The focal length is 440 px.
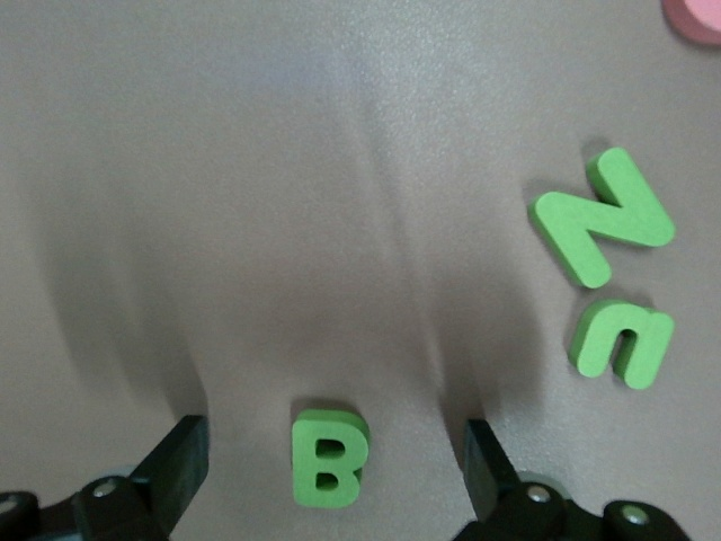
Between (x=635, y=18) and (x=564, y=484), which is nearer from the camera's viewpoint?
(x=635, y=18)

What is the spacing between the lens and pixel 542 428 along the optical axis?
14.2cm

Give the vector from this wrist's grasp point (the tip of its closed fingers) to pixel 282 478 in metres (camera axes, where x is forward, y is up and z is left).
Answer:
(-0.012, -0.009, 0.018)

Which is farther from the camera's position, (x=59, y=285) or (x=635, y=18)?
(x=59, y=285)

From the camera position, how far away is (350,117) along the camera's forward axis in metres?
0.132

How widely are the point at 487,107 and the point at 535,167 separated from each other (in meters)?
0.023

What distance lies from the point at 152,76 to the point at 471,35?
9.7 centimetres

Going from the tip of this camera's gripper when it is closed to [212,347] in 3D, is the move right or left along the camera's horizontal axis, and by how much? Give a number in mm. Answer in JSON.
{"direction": "left", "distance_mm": 40}

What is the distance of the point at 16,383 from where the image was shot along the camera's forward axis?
0.503ft

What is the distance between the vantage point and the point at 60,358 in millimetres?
151

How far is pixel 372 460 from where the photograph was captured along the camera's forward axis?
14.8 cm

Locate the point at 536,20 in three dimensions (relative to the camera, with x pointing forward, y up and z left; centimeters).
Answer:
(12.4, 7.3, -4.9)

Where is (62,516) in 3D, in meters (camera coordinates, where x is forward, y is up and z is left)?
(0.101, -0.056, 0.071)

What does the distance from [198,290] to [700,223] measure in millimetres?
157

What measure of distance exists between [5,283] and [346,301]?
0.385 ft

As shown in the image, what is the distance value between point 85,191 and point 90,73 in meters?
0.036

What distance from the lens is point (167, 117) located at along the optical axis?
0.135 metres

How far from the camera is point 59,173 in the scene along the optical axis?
141 mm

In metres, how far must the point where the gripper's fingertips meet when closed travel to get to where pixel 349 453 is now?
0.024

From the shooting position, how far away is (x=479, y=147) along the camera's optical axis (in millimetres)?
130

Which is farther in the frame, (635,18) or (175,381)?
(175,381)

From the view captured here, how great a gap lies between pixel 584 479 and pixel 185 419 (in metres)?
0.134

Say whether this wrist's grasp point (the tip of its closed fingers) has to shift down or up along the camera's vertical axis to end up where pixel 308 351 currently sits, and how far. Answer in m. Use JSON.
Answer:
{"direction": "up", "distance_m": 0.037}

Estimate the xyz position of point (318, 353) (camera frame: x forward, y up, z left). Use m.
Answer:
(0.144, -0.026, 0.015)

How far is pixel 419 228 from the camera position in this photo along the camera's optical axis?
13.5cm
